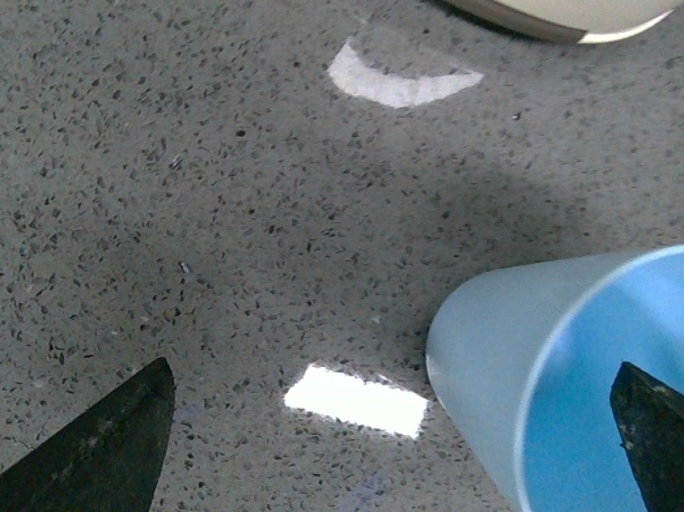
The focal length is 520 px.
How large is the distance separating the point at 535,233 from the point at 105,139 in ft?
0.481

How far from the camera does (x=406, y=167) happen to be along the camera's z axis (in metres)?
0.178

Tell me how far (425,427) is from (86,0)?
17.4cm

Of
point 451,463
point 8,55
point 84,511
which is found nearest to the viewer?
point 84,511

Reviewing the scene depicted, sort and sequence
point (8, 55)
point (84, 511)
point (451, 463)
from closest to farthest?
point (84, 511), point (8, 55), point (451, 463)

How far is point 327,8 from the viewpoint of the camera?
17.4 centimetres

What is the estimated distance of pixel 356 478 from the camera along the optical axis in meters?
0.174

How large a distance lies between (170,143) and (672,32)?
0.616 ft

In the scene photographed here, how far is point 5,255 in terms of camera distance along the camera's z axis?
0.505 feet

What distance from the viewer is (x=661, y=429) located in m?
0.085

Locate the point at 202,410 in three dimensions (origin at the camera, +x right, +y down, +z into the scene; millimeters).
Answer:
(-45, 50, 164)

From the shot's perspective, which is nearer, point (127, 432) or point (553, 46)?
point (127, 432)

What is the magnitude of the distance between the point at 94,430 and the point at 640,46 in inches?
8.57

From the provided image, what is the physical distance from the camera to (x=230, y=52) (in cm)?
16.8

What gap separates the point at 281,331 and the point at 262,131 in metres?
0.065

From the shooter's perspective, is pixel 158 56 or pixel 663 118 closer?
pixel 158 56

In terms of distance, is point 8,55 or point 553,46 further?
point 553,46

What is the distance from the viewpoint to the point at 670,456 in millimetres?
83

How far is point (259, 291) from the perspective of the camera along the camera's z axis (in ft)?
0.552

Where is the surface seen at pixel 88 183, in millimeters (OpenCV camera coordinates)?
(-77, -22, 159)

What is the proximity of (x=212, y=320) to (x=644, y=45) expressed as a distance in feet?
0.609

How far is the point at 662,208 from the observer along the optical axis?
198 mm

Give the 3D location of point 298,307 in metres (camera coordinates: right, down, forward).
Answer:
(-0.014, 0.017, 0.171)
